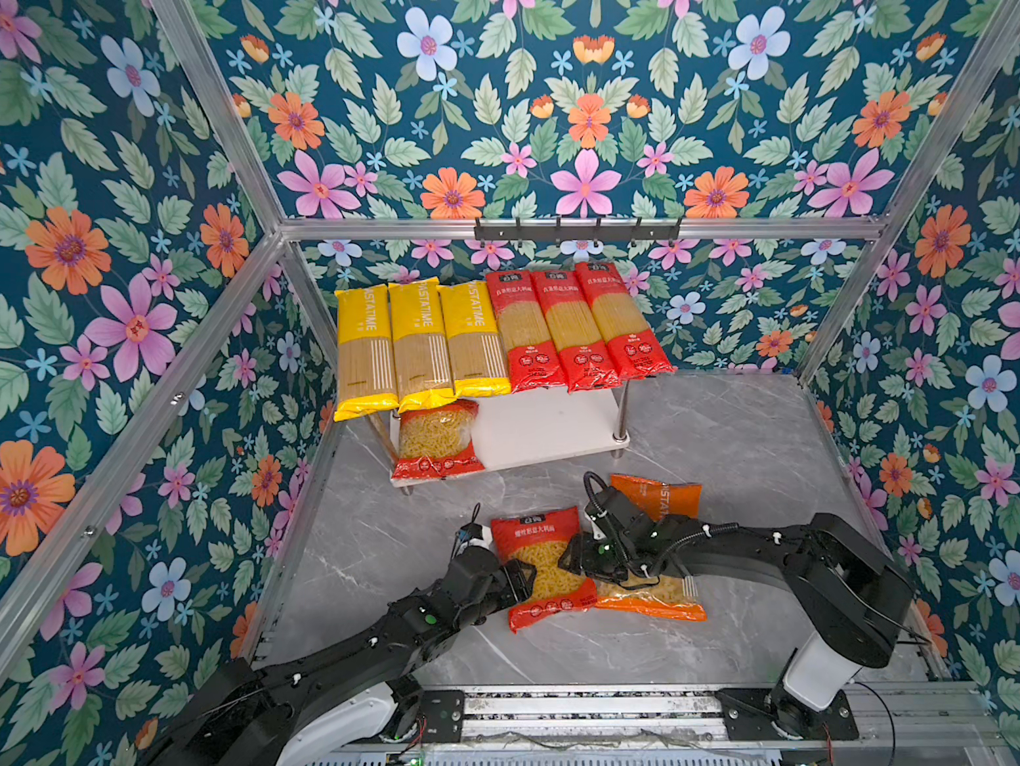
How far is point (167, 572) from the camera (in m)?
0.723
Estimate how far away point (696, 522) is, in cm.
64.7
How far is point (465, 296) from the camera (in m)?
0.841
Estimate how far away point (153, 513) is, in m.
0.696
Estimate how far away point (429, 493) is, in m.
1.023
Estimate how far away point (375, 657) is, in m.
0.547
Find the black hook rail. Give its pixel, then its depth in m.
(517, 233), 0.936 m
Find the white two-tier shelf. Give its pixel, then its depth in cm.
(514, 430), 102.4 cm
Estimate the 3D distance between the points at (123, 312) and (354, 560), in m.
0.539
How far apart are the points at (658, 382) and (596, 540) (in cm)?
53.1
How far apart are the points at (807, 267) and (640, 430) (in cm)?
49.9
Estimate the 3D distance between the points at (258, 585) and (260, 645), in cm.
11.9
